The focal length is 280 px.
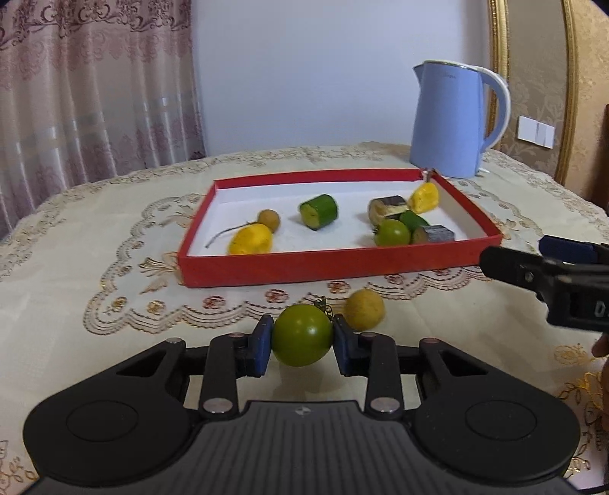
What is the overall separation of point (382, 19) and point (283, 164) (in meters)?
0.891

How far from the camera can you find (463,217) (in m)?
0.312

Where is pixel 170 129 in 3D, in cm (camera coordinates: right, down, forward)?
(-58.8, -55.0, 108.9)

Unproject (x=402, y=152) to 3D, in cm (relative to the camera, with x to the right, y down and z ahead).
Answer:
(23.4, -23.7, 61.3)

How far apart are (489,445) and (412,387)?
11.6cm

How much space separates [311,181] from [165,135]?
3.294ft

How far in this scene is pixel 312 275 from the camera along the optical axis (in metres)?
0.240

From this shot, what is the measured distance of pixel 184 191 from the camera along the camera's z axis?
44.0 centimetres

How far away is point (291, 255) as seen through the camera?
0.733 feet

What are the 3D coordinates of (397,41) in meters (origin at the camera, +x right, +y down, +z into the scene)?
(0.378, -0.844, 0.860)

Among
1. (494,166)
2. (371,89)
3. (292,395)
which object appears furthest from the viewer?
(371,89)

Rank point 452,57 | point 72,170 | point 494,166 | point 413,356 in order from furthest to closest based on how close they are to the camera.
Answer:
point 452,57, point 72,170, point 494,166, point 413,356

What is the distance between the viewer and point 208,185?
454 millimetres

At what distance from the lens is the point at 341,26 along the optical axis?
88.4 cm

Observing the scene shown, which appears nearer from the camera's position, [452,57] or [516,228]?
[516,228]

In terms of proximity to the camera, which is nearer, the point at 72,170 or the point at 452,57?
the point at 72,170

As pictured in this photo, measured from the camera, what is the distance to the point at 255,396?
15.6 centimetres

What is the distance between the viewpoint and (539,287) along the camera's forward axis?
10.3 cm

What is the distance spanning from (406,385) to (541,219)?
410 millimetres

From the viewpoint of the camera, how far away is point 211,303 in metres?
0.225

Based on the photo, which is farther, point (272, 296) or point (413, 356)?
point (272, 296)

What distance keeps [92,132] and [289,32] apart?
0.866 m

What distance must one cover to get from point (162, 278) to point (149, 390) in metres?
0.213
